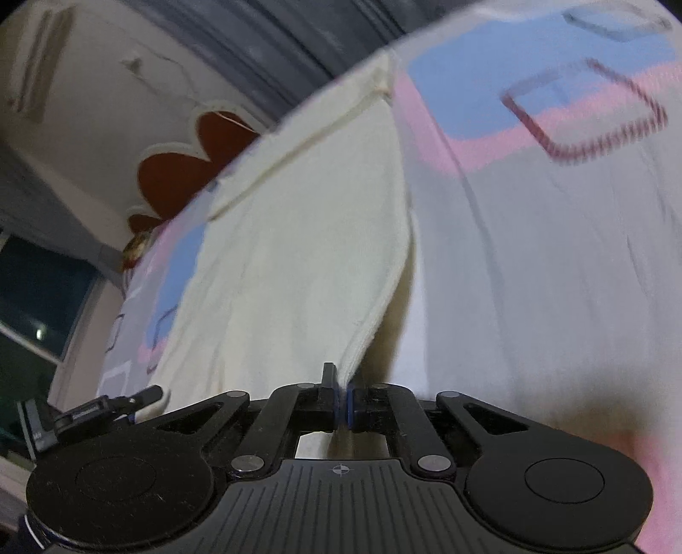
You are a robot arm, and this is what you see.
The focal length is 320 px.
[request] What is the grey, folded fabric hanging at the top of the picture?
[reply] A curtain
[request] Guess how far the sheet at x=553, y=277 is from the lens. No need to be exact. Use a full sentence.
[reply] The sheet at x=553, y=277 is at a depth of 15 cm.
[request] Estimate how far the point at x=441, y=63 lies from the sheet at x=553, y=277 in the physical scene. No need to be exact. Use a full sentence.
[reply] The distance from the sheet at x=553, y=277 to the point at x=441, y=63 is 35 cm.
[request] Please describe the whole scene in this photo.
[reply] A black gripper reaches over a bed with a cream cloth laid across a grey patterned cover. A brown, scalloped shape with a pale edge stands beyond the bed, with grey curtains and a window in the background. Part of another black gripper shows at the left.
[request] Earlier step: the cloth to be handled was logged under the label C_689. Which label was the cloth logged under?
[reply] C_689
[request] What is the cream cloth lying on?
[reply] The cream cloth is lying on a bed with a grey patterned cover.
